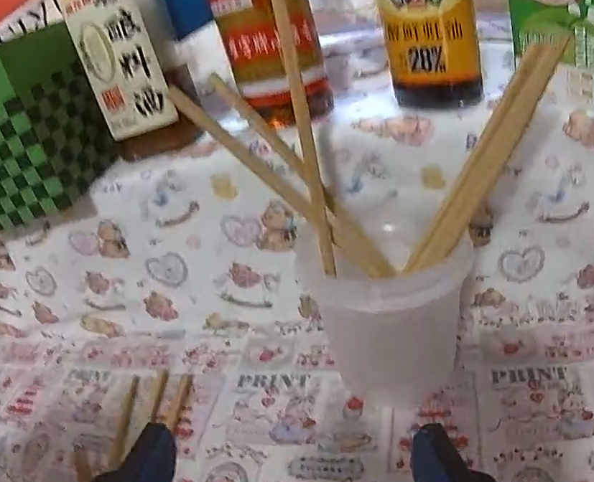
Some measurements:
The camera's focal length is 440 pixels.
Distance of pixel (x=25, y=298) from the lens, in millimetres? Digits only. 364
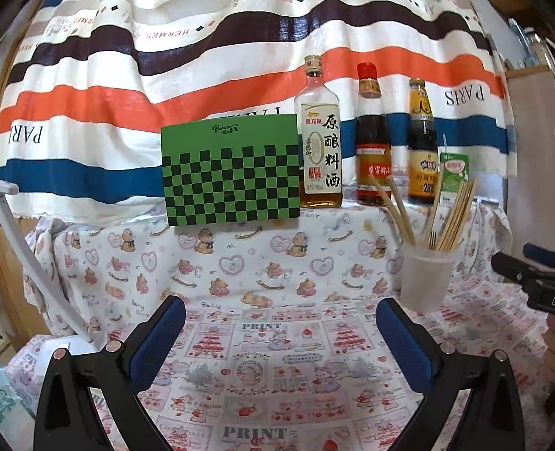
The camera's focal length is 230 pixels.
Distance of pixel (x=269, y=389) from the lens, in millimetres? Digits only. 179
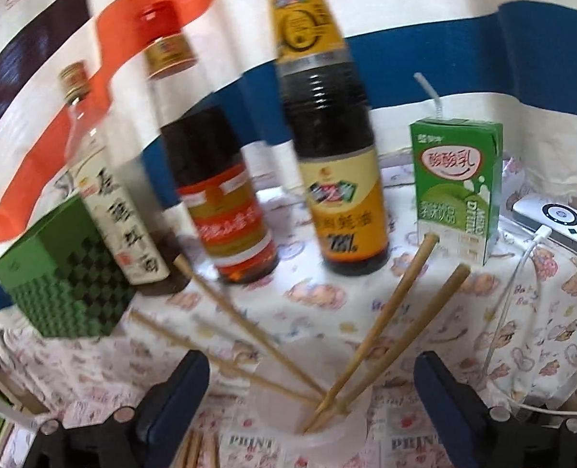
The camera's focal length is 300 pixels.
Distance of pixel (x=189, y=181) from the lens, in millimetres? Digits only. 215
